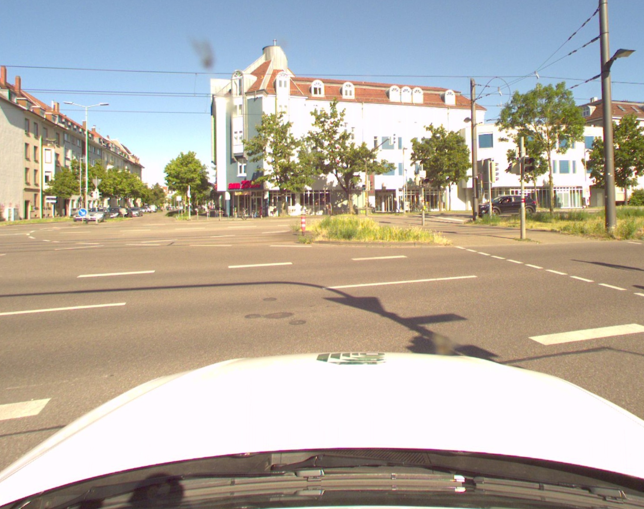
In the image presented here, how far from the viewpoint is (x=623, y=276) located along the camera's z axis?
763 centimetres

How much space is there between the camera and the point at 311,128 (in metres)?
48.6

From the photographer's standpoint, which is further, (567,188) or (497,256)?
(567,188)

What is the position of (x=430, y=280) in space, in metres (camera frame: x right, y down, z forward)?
(2.00, 0.44, 7.63)

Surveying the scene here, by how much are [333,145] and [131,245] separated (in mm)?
32383

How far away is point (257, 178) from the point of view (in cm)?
4599

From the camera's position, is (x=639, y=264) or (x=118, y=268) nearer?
(x=639, y=264)

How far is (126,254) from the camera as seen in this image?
41.2 ft

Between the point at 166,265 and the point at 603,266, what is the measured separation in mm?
9820

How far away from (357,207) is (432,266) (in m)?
42.4

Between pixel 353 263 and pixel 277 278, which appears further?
pixel 353 263

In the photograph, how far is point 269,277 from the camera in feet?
27.1

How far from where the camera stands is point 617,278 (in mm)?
7454

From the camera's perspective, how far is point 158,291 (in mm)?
7356

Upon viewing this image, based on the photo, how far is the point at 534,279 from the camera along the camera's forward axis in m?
7.44

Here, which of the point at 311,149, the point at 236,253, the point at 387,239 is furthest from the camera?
the point at 311,149

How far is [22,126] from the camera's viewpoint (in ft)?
177

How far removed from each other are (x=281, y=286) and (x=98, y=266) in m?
5.52

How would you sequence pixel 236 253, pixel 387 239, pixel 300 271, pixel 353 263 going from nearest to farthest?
pixel 300 271 → pixel 353 263 → pixel 236 253 → pixel 387 239

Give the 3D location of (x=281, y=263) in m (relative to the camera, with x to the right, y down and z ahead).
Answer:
(-0.91, 0.19, 9.98)

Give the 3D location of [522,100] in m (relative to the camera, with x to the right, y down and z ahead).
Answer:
(11.96, -8.99, 23.09)

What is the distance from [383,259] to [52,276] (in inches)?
289

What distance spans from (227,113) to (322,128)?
1164 cm
